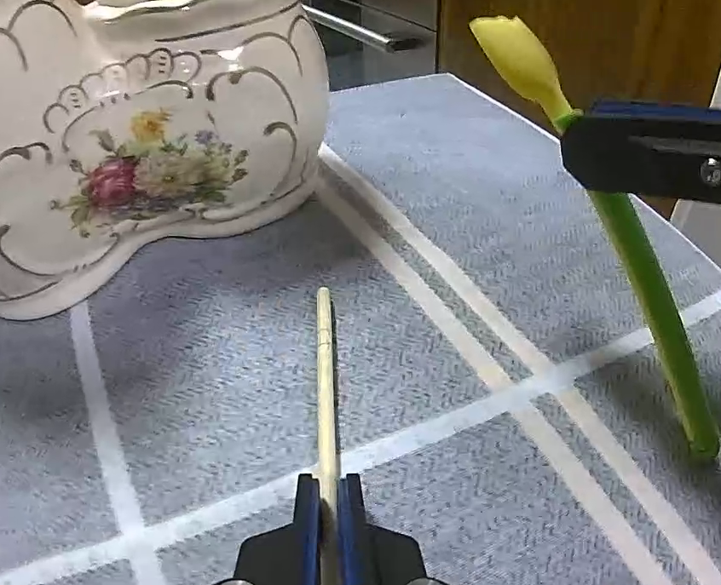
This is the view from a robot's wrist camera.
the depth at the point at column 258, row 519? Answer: 12.3 cm
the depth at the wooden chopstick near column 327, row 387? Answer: 14.9 cm
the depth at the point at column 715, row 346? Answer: 15.9 cm
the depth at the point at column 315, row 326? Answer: 16.9 cm
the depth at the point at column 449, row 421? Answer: 14.3 cm
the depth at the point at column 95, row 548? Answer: 11.4 cm
